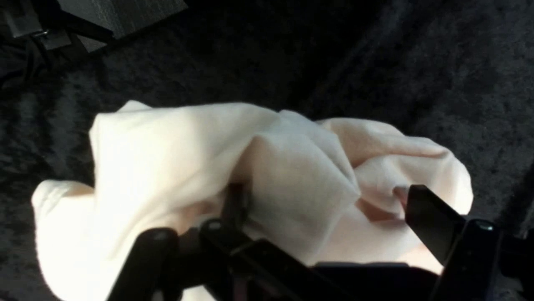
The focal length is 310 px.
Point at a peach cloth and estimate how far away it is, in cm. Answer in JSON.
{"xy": [296, 180], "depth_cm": 14.1}
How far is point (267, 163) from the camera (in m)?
0.140
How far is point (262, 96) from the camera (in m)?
0.196
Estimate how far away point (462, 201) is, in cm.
17.6
